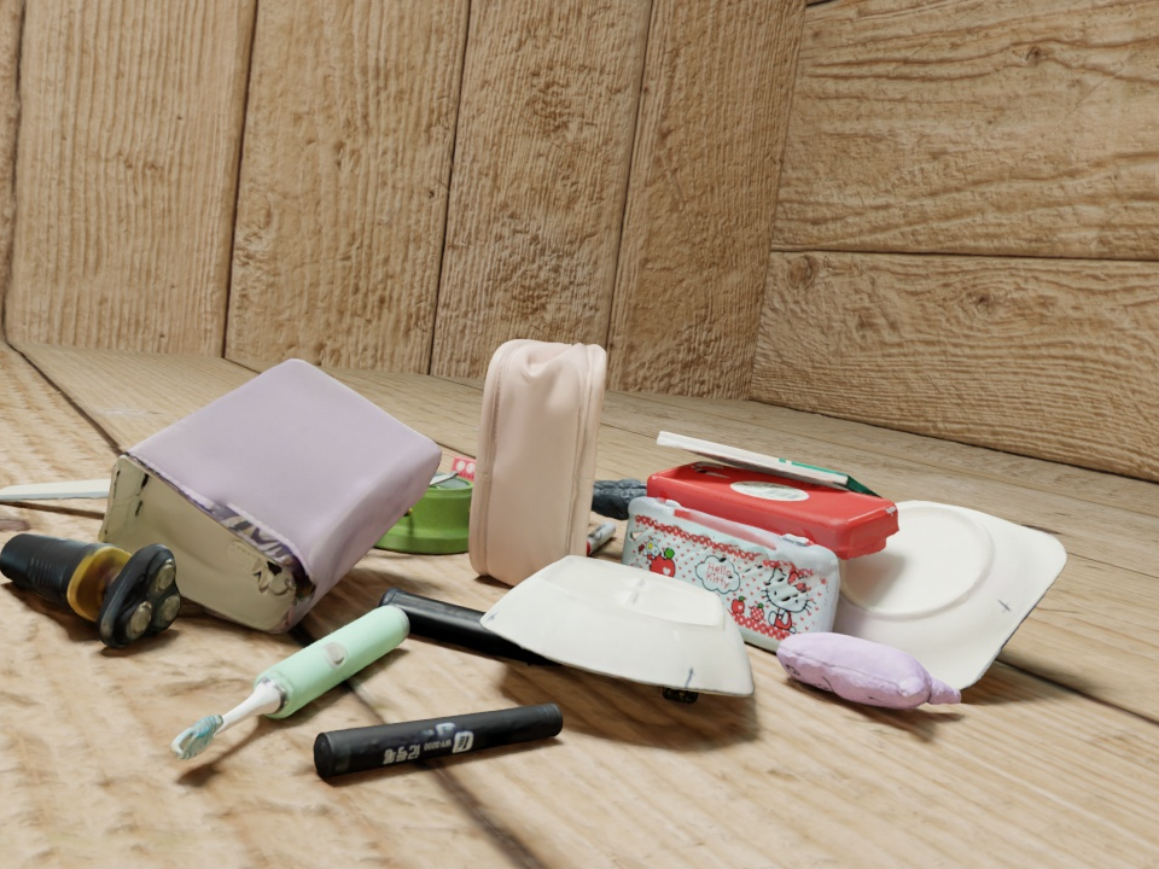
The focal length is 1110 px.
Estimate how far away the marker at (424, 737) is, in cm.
53.1
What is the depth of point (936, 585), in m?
0.77
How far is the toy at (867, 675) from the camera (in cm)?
69.1
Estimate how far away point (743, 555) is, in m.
0.78
